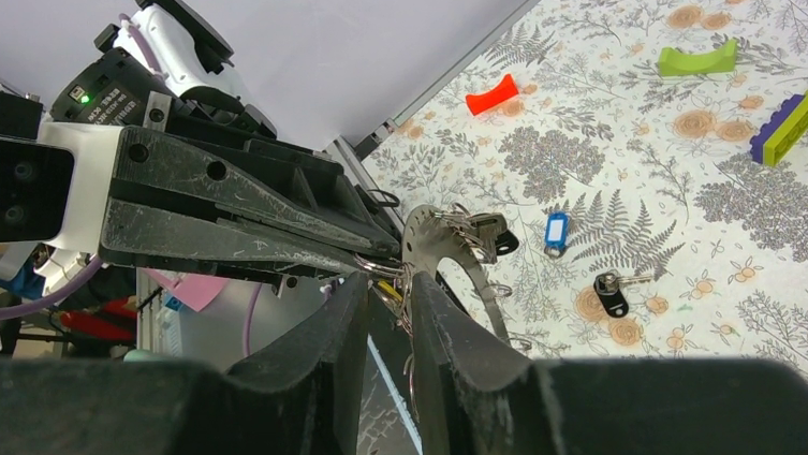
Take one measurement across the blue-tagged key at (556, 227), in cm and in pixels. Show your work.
Actual size ≈ 5.3 cm
Edges: (554, 255), (558, 212)
Apparent size = √((558 - 554)² + (255 - 212)²) = 43 px
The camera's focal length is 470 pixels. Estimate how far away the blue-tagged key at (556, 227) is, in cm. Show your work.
Distance from the camera = focal length × actual size / apparent size = 470 × 5.3 / 43 = 57.9 cm
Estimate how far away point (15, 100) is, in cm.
18.3
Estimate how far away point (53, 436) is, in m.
0.031
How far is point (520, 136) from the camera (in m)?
0.650
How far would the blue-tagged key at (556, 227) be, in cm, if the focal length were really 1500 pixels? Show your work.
Distance from the camera = focal length × actual size / apparent size = 1500 × 5.3 / 43 = 184.9 cm
